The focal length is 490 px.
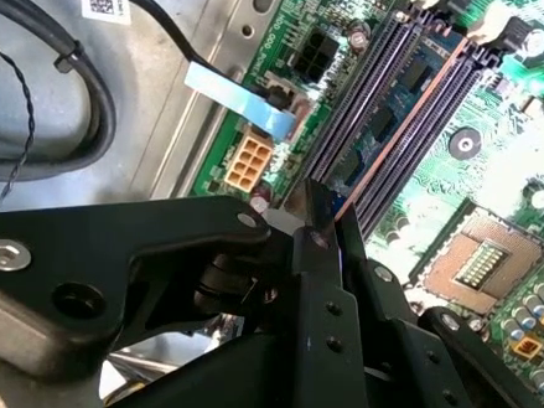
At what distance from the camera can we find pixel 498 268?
0.20 m

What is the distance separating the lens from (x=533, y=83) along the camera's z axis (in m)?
0.17

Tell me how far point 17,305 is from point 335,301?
0.177 feet

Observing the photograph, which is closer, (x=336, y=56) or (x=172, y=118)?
(x=336, y=56)

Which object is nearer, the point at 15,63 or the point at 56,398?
the point at 56,398

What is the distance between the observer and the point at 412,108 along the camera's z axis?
16.3cm

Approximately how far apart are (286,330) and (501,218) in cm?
13.2

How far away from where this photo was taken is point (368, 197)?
177 mm

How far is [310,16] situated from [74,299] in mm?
118

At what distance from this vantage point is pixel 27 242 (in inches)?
3.02

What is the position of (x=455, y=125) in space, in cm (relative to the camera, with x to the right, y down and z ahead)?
(6.5, -2.8, 17.1)

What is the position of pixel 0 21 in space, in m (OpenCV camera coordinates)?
(-0.089, -0.060, 0.169)

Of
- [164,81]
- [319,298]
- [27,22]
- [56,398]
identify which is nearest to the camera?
[56,398]

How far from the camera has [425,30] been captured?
15.0cm

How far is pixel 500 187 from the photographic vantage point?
0.18 meters

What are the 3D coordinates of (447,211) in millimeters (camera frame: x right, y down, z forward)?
(68, 3, 186)

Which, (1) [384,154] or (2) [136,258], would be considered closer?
(2) [136,258]

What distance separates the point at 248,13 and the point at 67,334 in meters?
0.13

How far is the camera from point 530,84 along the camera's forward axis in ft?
0.54

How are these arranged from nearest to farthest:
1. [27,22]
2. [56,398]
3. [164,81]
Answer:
[56,398]
[27,22]
[164,81]

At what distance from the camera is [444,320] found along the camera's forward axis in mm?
114

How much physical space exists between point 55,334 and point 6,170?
0.14 metres

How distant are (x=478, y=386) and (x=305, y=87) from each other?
0.346 feet
